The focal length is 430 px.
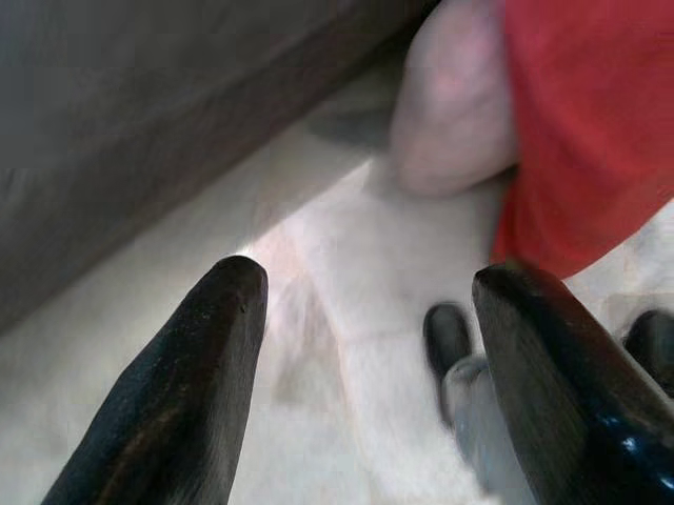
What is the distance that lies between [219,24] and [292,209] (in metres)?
0.398

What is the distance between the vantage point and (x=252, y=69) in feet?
0.994

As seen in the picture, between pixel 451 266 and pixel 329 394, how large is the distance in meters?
0.264

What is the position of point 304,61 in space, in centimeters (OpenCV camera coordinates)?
(-2.7, -14.4, 32.8)

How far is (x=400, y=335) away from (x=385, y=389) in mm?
84

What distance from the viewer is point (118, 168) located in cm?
31.5

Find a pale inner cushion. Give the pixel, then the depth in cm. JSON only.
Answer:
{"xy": [453, 99], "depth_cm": 34.6}

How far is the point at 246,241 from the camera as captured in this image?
2.157ft

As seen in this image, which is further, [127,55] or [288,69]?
[288,69]

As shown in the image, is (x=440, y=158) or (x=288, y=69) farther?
(x=440, y=158)

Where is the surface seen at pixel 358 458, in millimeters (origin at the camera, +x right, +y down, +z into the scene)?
(28, 309, 630)

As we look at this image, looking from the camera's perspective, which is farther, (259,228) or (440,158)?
(259,228)

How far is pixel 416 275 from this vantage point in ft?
2.110

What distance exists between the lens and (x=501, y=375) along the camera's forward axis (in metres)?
0.088

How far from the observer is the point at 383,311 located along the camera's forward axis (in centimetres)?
64.2

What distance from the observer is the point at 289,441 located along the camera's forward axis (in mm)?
636

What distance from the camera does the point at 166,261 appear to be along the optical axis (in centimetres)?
66.4

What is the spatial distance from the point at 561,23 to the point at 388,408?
53.9cm
